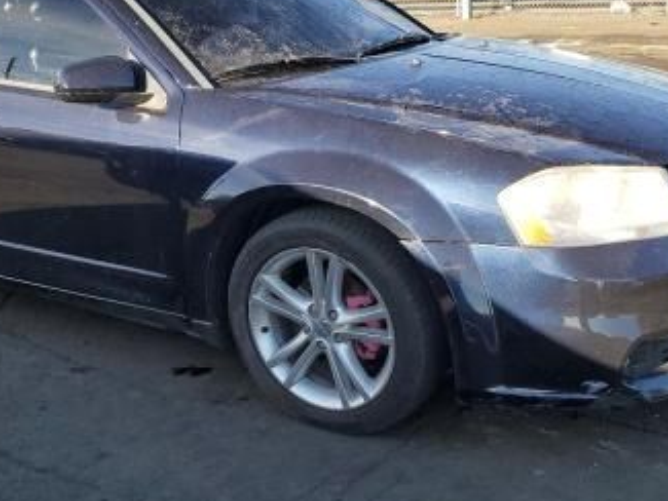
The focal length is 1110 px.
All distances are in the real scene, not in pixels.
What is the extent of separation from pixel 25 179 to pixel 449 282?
183cm

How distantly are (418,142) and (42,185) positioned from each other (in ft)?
5.22

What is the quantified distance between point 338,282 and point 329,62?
38.7 inches

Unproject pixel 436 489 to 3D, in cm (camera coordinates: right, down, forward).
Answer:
(31, 72, 338)

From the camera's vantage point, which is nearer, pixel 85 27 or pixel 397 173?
pixel 397 173

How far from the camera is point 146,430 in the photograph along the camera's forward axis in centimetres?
385

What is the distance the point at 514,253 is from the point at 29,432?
180 cm

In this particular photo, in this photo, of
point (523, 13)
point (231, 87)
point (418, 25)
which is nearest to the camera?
point (231, 87)

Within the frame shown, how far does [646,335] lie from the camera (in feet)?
11.0

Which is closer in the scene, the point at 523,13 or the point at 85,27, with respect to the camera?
the point at 85,27

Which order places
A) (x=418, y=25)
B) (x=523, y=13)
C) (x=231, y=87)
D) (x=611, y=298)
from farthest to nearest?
(x=523, y=13) > (x=418, y=25) > (x=231, y=87) > (x=611, y=298)

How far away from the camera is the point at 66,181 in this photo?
4.18m

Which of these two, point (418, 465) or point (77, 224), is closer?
point (418, 465)

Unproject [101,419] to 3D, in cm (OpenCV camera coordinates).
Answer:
(-83, 61, 393)

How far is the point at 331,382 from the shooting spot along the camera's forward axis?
382 centimetres

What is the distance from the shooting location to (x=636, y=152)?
3.47 meters

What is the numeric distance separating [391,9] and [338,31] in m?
0.72

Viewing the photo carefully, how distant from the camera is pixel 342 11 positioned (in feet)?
15.6

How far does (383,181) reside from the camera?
3.48 meters

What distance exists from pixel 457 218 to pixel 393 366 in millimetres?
530

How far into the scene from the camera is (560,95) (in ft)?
12.6

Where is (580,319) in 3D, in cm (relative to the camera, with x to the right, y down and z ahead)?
(72, 20, 332)

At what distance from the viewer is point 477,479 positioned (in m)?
3.43
